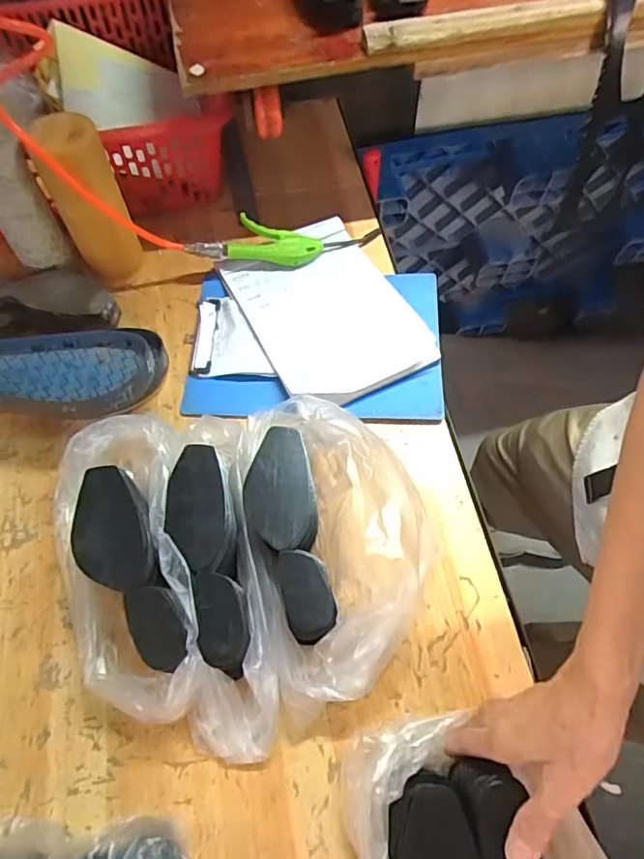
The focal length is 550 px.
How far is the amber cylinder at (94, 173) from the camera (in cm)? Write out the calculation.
Edges: (52, 113), (122, 283)
Physical size ≈ 22.3 cm
Size in the image = √((122 - 52)² + (283 - 113)²) = 184 px
Distance = focal length · physical size / size in the image = 550 · 22.3 / 184 = 66.7 cm
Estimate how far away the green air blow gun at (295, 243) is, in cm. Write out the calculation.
Edges: (185, 250), (380, 230)
Physical size ≈ 27.1 cm
Size in the image = √((380 - 185)² + (250 - 230)²) = 196 px
Distance = focal length · physical size / size in the image = 550 · 27.1 / 196 = 76.0 cm
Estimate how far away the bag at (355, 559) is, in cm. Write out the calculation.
Edges: (300, 397), (363, 696)
Physical size ≈ 30.4 cm
Size in the image = √((363 - 300)² + (696 - 397)²) = 306 px
Distance = focal length · physical size / size in the image = 550 · 30.4 / 306 = 54.6 cm
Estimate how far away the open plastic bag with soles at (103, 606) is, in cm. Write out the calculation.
Edges: (115, 415), (146, 722)
Physical size ≈ 30.1 cm
Size in the image = √((146 - 115)² + (722 - 415)²) = 309 px
Distance = focal length · physical size / size in the image = 550 · 30.1 / 309 = 53.6 cm
